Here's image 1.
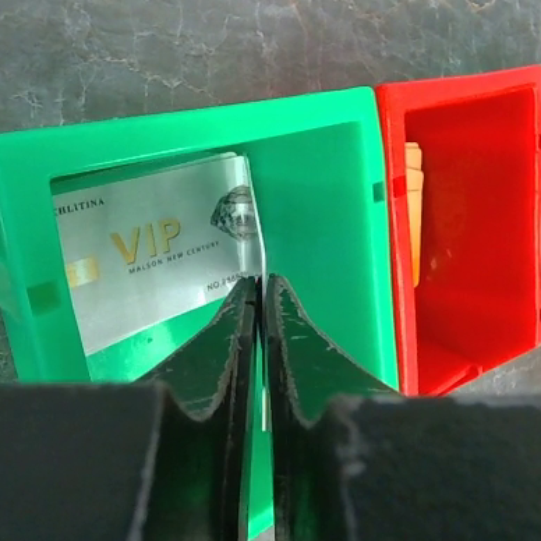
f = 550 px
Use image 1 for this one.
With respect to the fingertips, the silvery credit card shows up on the left side of the frame.
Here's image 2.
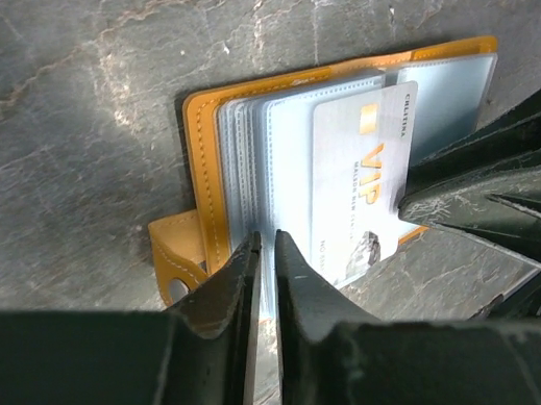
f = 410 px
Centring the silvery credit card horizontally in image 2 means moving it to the left.
